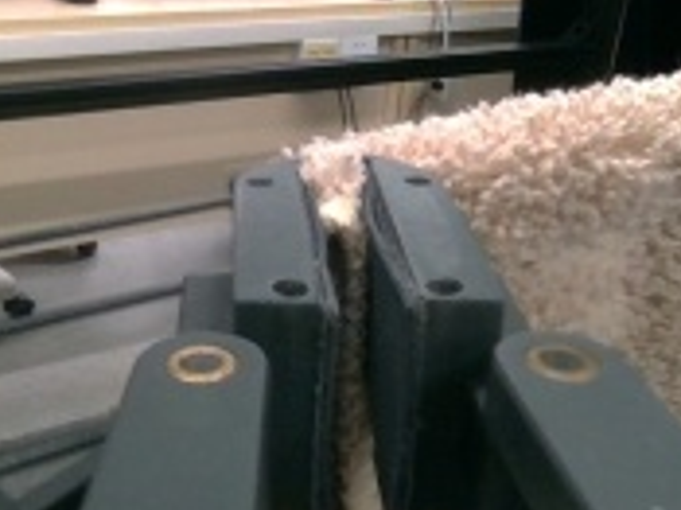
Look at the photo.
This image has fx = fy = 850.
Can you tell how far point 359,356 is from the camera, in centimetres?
9.4 centimetres

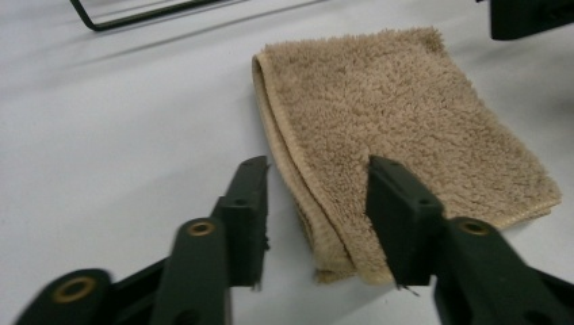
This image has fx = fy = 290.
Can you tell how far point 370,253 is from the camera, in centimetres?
10.9 centimetres

